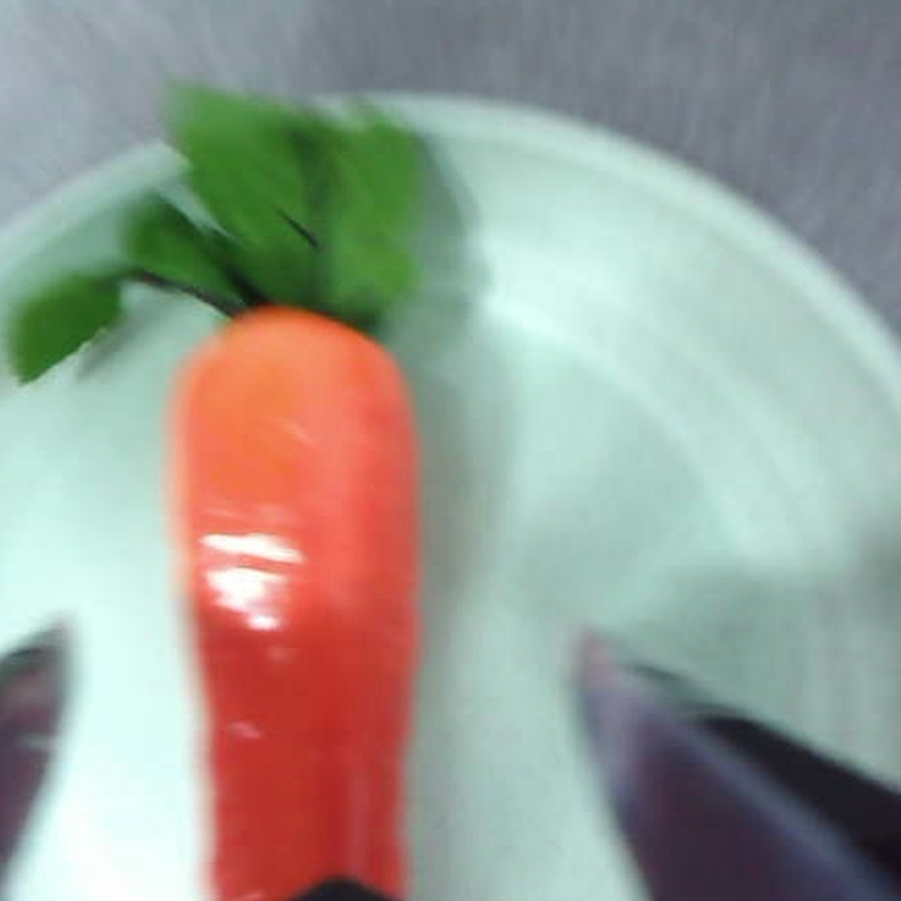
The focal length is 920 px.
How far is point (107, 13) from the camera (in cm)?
22.3
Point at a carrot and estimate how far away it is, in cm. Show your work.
Pixel: (293, 435)
Edges: (292, 309), (299, 893)
Size in the image = √((299 − 292)² + (893 − 309)²) = 584 px
Actual size ≈ 8.5 cm
Depth = focal length × actual size ÷ size in the image = 920 × 8.5 ÷ 584 = 13.4 cm
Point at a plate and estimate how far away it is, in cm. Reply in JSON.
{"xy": [686, 455], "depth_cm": 16.2}
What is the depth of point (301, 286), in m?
0.152
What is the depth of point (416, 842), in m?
0.156
